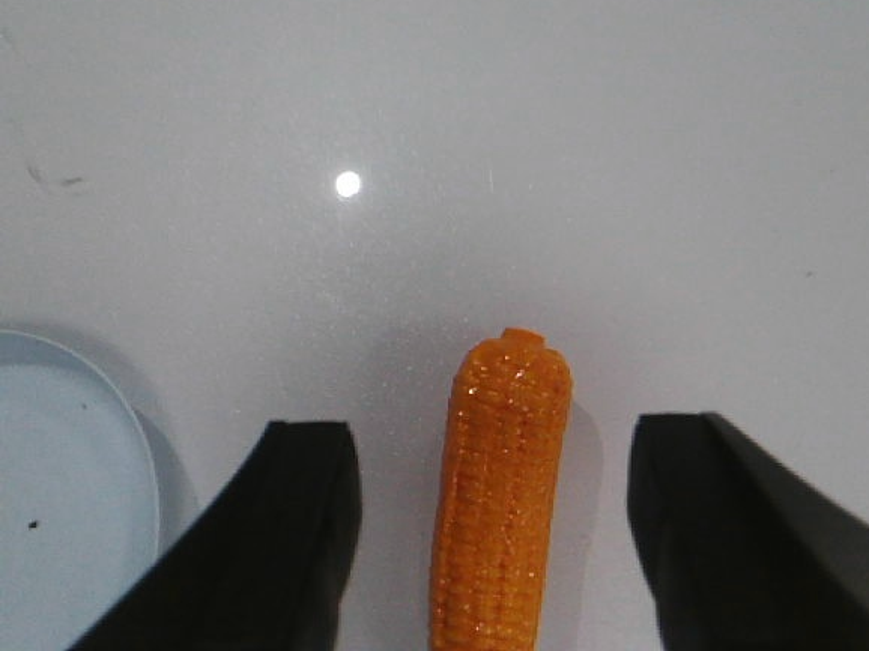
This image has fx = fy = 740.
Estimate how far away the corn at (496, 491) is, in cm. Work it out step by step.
Physical size ≈ 4.1 cm
Opposite edges: (441, 484), (552, 500)
Size in pixels = √((552 − 441)² + (500 − 484)²) = 112 px
Depth = focal length × physical size ÷ size in pixels = 740 × 4.1 ÷ 112 = 27.1 cm
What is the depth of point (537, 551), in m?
0.26
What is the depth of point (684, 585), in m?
0.09
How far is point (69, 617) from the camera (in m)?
0.30
